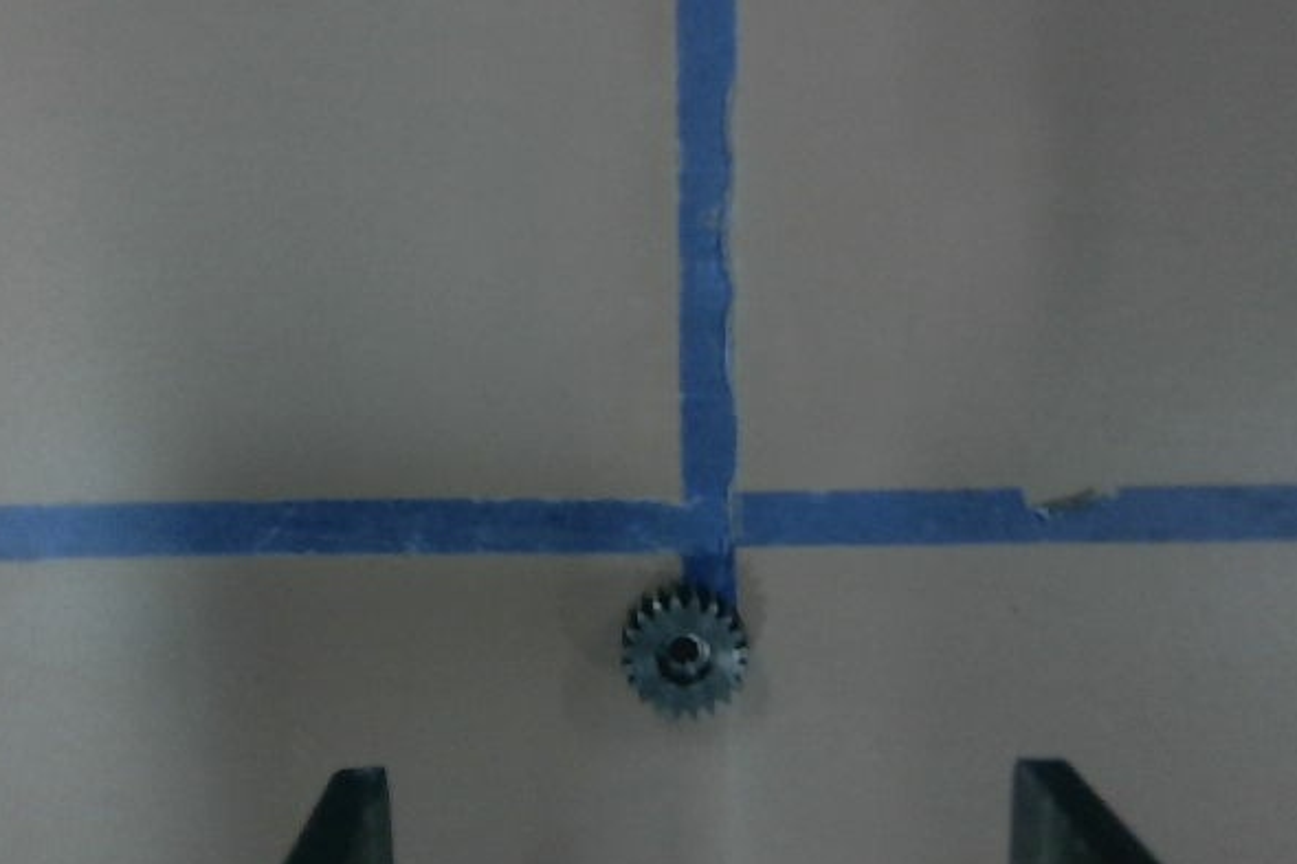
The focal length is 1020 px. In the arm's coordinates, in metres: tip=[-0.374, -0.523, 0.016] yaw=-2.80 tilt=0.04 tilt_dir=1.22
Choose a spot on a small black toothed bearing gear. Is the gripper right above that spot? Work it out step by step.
Small black toothed bearing gear: pixel (684, 636)
Spot straight below the gripper: (686, 716)
Offset right in the image ≈ -0.001 m
Offset up in the image ≈ 0.018 m
Image right, in the arm's axes = (cos(yaw), sin(yaw)) = (cos(-2.80), sin(-2.80)) = (-0.942, -0.335)
Image up, in the arm's axes = (-sin(yaw), cos(yaw)) = (0.335, -0.942)
Move = offset right × image right + offset up × image up = -0.001 × (-0.942, -0.335) + 0.018 × (0.335, -0.942) = (0.007, -0.017) m
Target = tip + move = (-0.374, -0.523) + (0.007, -0.017) = (-0.367, -0.540) m
Length of the move = √(0.007² + (-0.017)²) = 0.018 m
Lined up (within 0.02 m)? 0.018 < 0.02, so yes
